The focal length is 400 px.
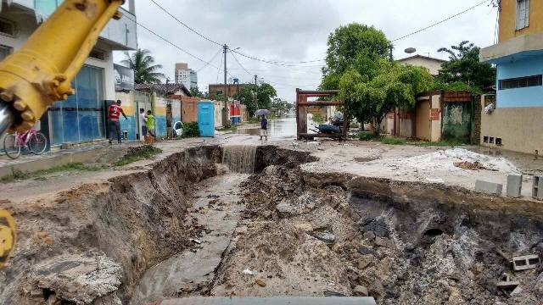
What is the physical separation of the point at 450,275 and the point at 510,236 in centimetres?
131

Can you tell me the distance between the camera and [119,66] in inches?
826

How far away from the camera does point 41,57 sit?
257 centimetres

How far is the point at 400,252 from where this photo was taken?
8219 millimetres

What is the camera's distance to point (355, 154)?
15.0 meters

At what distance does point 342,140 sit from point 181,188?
10.0 metres

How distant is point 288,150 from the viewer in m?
17.3

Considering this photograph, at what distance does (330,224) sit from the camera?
955 cm

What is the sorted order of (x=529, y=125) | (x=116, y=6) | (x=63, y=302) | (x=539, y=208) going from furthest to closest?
(x=529, y=125), (x=539, y=208), (x=63, y=302), (x=116, y=6)

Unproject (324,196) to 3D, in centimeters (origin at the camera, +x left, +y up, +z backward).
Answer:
(-140, -116, -1055)

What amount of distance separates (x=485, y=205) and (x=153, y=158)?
10.3 meters

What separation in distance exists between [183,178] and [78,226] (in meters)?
8.87

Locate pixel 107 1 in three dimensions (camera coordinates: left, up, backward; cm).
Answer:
(123, 114, -300)

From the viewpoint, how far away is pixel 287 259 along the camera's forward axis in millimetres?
7973

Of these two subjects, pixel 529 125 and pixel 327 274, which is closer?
pixel 327 274

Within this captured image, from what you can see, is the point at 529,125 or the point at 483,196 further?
the point at 529,125

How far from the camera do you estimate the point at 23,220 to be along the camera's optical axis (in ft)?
20.9

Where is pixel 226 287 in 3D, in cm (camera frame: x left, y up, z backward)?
(81, -248, -729)

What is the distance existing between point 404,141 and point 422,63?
26.4 m

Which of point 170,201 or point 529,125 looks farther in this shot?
point 529,125

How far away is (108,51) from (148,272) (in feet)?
37.9

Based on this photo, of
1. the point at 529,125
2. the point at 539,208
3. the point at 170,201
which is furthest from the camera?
the point at 529,125

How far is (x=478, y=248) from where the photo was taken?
7.35 meters
